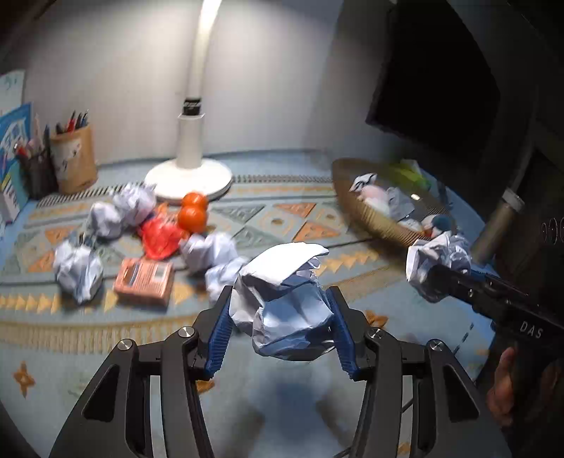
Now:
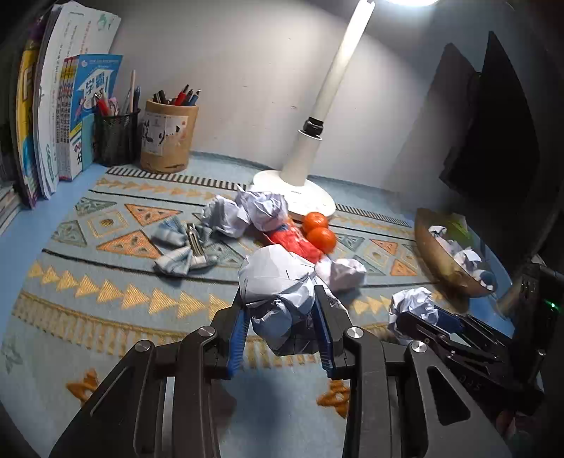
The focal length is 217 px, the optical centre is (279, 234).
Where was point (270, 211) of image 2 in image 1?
[133, 205]
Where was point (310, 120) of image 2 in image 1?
[186, 102]
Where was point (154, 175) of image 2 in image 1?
[69, 197]
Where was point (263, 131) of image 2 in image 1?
[156, 126]
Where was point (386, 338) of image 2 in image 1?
hidden
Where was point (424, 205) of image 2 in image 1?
[361, 156]
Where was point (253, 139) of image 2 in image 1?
[149, 136]
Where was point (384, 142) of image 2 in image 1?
[290, 100]
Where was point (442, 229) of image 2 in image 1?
[371, 177]
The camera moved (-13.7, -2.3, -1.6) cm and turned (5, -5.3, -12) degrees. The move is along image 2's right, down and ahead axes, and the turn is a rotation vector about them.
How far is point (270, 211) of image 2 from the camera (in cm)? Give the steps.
Same point in image 1: (133, 205)
Lens distortion: too large to triangulate
Estimated depth ≈ 25.6 cm
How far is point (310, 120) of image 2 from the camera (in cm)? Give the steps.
Same point in image 1: (186, 102)
Lens distortion: too large to triangulate
Estimated depth ≈ 34.0 cm
